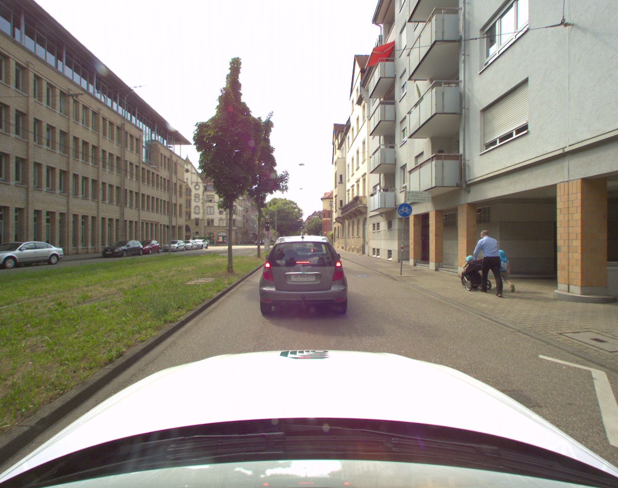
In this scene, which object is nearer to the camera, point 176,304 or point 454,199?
point 176,304

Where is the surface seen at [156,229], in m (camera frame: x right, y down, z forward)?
(-21.33, -1.93, 40.52)

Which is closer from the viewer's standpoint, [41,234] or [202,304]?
[202,304]

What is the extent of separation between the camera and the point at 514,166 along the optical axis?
344 inches

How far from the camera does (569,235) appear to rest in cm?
716

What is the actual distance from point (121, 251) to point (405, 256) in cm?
2299

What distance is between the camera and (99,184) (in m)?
28.4

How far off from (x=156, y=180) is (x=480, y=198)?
41.3m

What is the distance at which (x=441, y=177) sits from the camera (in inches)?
457

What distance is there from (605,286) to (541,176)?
9.70 ft

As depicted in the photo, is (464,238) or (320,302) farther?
(464,238)

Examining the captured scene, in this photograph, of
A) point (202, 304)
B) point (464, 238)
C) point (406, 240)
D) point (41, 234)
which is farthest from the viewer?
point (41, 234)

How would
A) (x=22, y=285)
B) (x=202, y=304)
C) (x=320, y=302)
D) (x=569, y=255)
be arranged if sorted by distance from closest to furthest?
1. (x=320, y=302)
2. (x=202, y=304)
3. (x=569, y=255)
4. (x=22, y=285)

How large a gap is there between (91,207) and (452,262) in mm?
30847

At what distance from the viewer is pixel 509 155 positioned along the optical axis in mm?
9070

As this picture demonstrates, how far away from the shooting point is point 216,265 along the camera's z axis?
15710mm

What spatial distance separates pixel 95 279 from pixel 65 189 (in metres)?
20.1

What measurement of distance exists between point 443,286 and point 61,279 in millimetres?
13322

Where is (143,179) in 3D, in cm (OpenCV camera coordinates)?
(-2109, -808, 3691)

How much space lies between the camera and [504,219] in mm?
11524

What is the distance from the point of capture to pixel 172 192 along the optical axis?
45.5m

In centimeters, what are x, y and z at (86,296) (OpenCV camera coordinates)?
(-557, 129, 726)

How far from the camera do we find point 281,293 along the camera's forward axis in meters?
5.56
